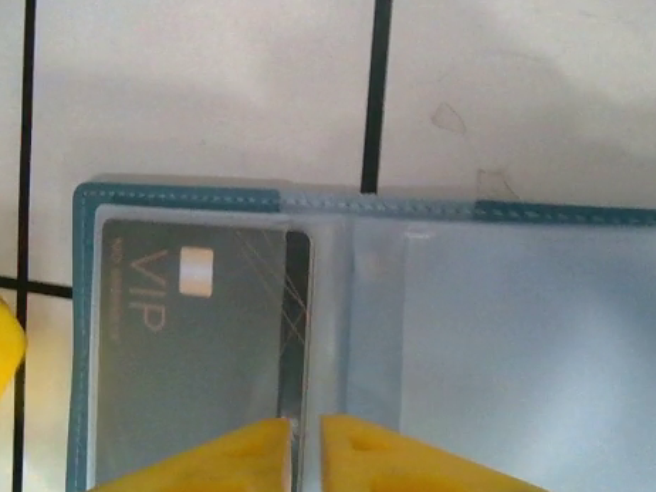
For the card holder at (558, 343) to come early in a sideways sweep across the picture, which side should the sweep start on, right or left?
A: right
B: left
A
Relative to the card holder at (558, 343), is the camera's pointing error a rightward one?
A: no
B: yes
A
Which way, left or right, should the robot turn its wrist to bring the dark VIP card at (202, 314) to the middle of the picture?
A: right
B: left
B
